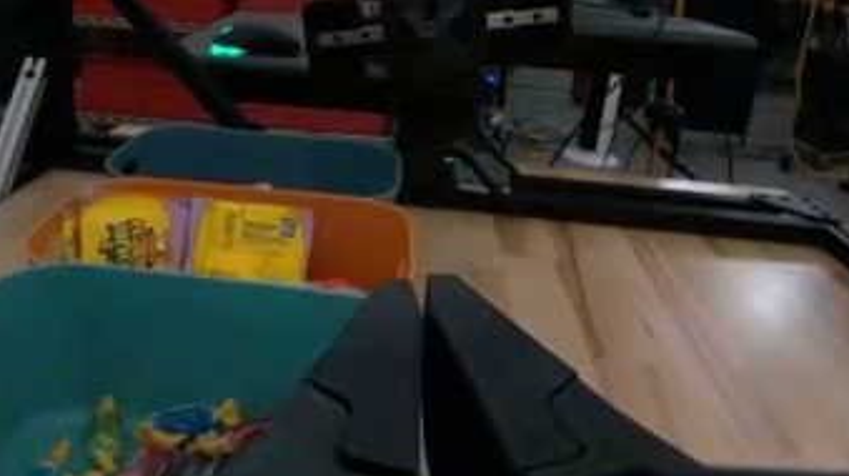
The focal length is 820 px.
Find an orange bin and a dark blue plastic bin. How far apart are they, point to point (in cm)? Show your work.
Orange bin: pixel (359, 226), depth ≈ 51.3 cm
Dark blue plastic bin: pixel (339, 166), depth ≈ 65.1 cm
Difference across the image ≈ 4.0 cm
Depth difference = 65.1 − 51.3 = 13.8 cm
Distance = √(difference across the image² + depth difference²) = √(4.0² + 13.8²) = 14.4 cm
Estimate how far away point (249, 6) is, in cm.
276.2
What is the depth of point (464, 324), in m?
0.088
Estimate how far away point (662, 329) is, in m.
0.549
